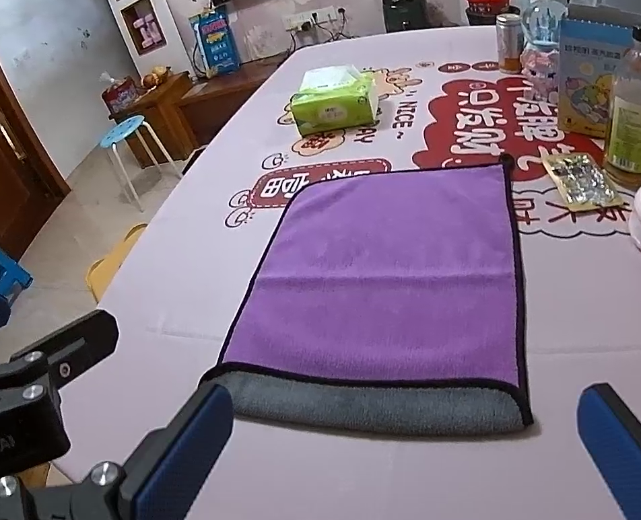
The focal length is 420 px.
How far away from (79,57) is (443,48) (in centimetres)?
378.2

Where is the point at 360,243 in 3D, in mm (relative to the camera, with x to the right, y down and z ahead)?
(45, -18, 466)

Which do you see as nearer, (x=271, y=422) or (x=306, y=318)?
(x=271, y=422)

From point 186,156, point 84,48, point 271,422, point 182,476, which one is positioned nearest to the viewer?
point 182,476

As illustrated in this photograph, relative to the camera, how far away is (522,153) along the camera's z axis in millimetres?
499

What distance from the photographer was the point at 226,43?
2384 millimetres

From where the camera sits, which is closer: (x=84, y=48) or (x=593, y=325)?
(x=593, y=325)

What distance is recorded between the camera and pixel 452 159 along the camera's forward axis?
0.53 m

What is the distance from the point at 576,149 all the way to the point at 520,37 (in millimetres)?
298

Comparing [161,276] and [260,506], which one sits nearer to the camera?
[260,506]

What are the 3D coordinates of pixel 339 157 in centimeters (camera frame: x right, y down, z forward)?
(2.5, -15.6, 61.5)

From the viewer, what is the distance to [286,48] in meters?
2.40

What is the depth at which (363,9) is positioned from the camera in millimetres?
2070

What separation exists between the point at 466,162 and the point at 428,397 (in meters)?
0.34

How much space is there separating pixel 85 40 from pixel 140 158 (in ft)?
5.75

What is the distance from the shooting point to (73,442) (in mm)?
406

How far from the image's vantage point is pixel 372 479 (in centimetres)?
29.0

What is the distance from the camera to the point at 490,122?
22.48 inches

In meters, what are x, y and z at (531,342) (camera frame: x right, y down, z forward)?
(0.182, 0.073, 0.321)

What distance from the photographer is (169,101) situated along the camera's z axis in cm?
241.6

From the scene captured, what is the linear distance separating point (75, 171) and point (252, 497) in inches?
156.36

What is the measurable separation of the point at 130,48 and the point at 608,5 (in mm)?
3078

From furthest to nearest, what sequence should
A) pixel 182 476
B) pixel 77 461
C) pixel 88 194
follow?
pixel 88 194 > pixel 77 461 > pixel 182 476
